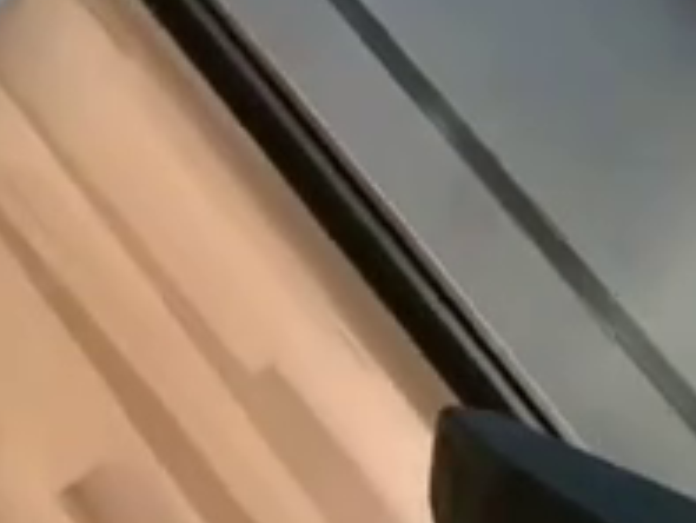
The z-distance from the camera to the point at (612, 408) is 2.0 m.
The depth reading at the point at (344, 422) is 0.5 m.
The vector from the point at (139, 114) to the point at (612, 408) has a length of 1.6 m.
